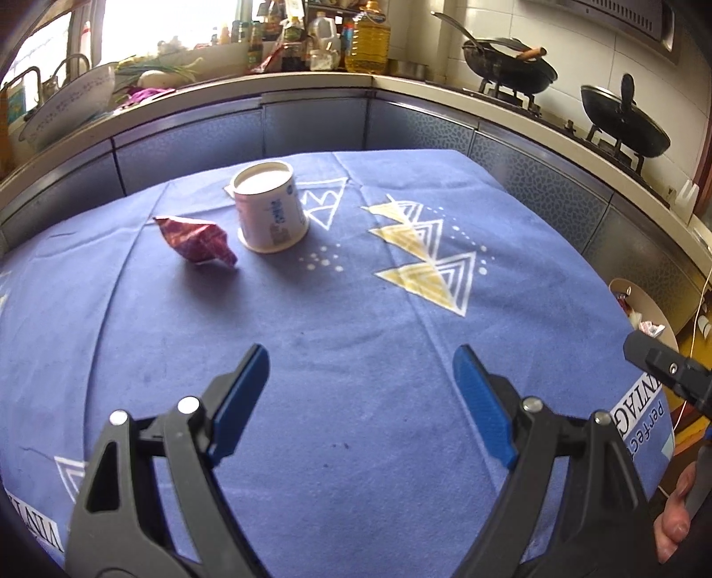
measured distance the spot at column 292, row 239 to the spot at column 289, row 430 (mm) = 155
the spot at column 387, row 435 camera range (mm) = 136
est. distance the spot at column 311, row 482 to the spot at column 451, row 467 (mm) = 78
